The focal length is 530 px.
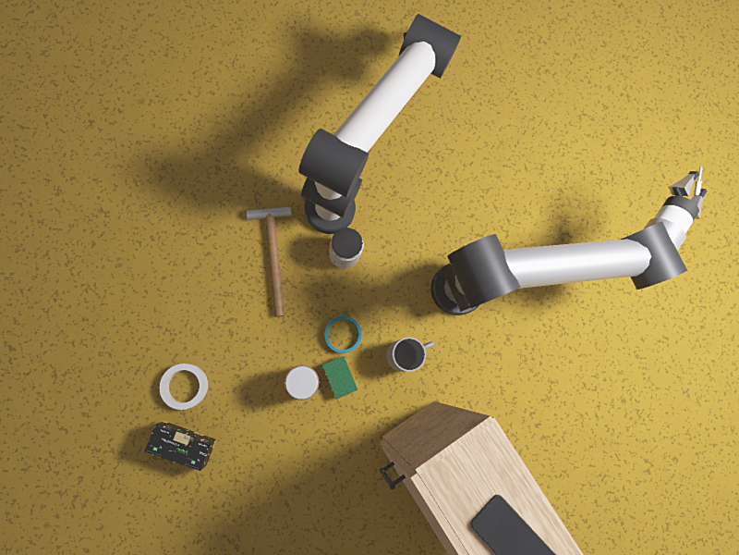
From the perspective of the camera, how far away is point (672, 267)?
1.060m

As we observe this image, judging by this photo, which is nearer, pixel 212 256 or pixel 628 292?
pixel 212 256

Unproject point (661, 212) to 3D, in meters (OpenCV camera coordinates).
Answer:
(0.617, -0.137, 1.119)

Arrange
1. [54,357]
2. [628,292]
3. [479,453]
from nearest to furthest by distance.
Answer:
1. [479,453]
2. [54,357]
3. [628,292]

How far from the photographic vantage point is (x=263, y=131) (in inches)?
54.80

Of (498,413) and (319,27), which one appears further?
(319,27)

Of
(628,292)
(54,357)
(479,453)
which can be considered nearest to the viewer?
(479,453)

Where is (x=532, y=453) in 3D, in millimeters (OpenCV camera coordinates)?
(406, 438, 1320)

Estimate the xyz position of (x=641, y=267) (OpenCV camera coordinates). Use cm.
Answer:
(55.0, -2.0, 107.1)

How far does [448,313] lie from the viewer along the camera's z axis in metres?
1.345

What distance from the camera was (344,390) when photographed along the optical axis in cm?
126.5

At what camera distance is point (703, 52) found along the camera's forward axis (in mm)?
1574

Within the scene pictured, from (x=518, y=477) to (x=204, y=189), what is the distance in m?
0.988

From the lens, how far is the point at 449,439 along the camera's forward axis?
35.73 inches

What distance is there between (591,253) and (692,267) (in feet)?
2.000

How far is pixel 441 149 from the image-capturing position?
1435 mm

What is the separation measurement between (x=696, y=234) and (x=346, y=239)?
0.986 m

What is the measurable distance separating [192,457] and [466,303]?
699 mm

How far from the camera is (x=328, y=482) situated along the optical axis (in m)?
1.260

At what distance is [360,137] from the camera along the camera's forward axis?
1.048 m

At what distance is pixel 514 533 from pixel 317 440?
1.811ft

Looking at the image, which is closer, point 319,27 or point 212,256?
point 212,256

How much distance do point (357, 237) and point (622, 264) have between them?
0.566 m
